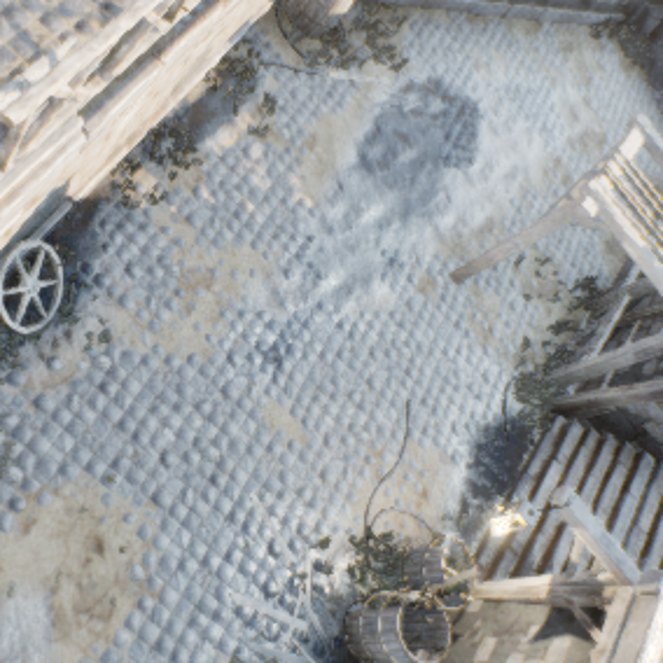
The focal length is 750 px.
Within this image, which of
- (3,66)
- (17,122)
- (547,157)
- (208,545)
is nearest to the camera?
(17,122)

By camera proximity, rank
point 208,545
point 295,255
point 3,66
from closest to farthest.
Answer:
point 3,66 → point 208,545 → point 295,255

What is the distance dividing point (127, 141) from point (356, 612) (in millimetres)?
7613

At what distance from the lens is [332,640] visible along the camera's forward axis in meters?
10.4

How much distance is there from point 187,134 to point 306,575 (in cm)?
710

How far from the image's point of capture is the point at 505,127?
18234 mm

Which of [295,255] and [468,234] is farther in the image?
[468,234]

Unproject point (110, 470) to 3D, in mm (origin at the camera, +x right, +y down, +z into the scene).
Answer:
(-2898, 1816, 9284)

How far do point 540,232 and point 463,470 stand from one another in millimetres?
4243

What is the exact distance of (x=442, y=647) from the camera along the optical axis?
10.9m

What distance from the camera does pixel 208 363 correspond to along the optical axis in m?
10.8

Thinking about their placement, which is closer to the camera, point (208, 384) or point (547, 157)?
point (208, 384)

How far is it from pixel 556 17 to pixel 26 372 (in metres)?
18.0

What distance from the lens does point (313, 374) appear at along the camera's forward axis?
12.0 m

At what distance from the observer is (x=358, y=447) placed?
39.4 ft

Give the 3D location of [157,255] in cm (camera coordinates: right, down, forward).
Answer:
(-267, -113, 1100)

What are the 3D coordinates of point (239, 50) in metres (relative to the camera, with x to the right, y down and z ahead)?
(-1.79, -5.11, 13.80)

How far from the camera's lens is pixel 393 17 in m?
17.2

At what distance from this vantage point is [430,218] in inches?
603

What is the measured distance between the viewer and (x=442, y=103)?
1707 cm

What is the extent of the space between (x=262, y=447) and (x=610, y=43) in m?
17.9

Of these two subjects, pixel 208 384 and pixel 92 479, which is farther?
pixel 208 384

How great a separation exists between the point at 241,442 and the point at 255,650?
2816 millimetres
